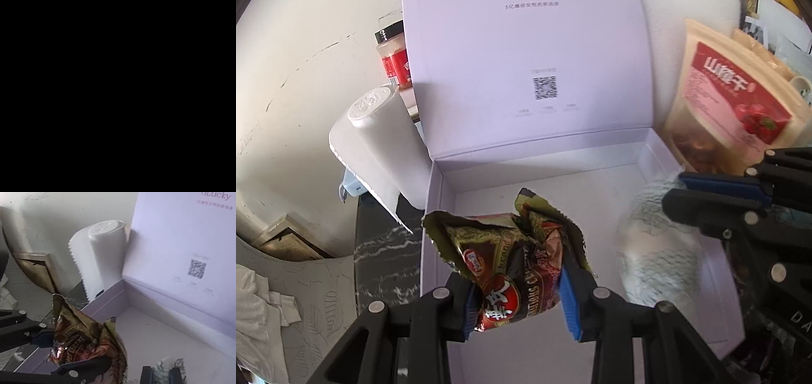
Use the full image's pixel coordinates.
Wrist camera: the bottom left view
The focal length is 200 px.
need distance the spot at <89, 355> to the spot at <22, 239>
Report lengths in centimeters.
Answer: 94.7cm
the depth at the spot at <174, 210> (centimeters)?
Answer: 22.3cm
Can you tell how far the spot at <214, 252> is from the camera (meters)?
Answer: 0.193m
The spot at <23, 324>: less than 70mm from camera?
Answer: nope
